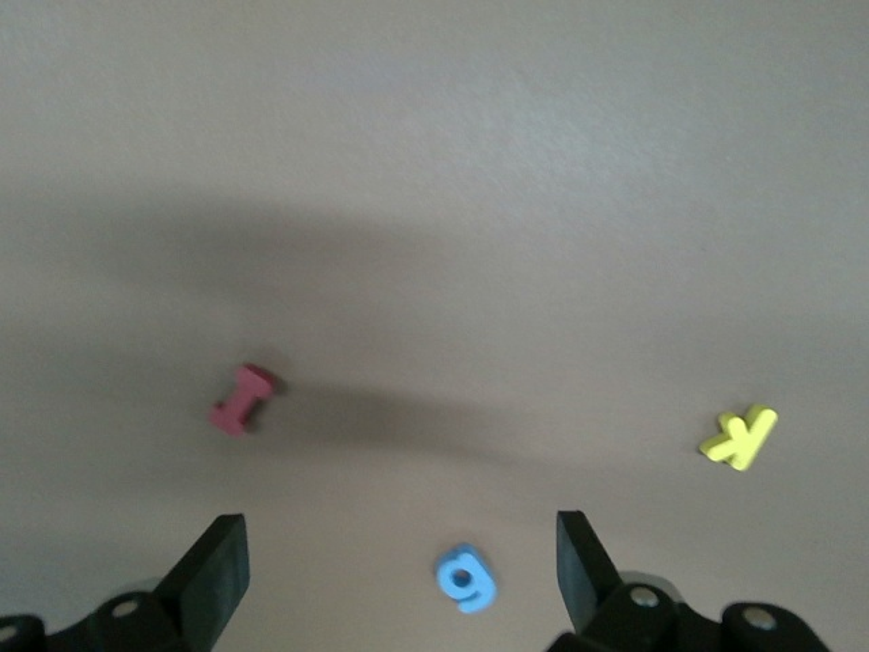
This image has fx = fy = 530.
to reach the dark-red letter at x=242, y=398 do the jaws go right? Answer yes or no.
no
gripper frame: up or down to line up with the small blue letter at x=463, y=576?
down
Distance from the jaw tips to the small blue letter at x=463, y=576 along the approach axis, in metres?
about 0.095 metres
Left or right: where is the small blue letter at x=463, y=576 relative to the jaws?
right
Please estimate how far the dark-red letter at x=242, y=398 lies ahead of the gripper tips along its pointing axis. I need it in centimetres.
about 7.2 centimetres
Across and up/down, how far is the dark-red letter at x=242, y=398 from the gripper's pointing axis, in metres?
0.075 metres to the left, 0.020 metres up
